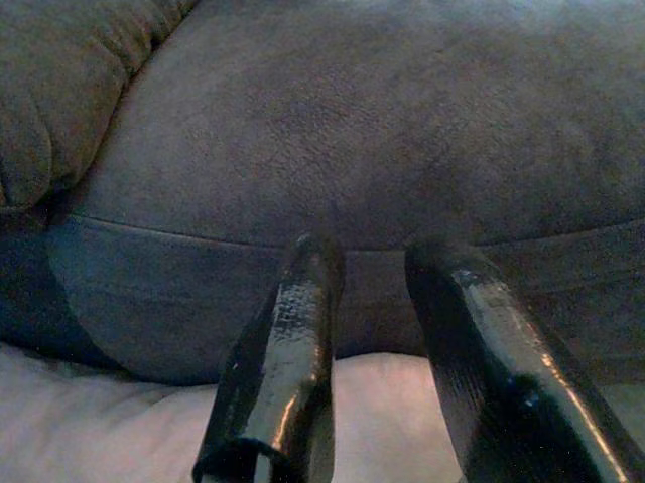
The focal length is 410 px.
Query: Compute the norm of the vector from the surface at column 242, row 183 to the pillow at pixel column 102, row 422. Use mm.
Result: 198 millimeters.
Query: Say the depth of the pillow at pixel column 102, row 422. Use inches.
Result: 11.1 inches.
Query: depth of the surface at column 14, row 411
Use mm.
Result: 280 millimeters.
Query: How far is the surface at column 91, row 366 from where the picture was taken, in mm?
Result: 330 millimeters.
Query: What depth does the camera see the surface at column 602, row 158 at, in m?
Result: 0.250 meters.
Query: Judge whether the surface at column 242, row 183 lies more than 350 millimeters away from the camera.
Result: No.
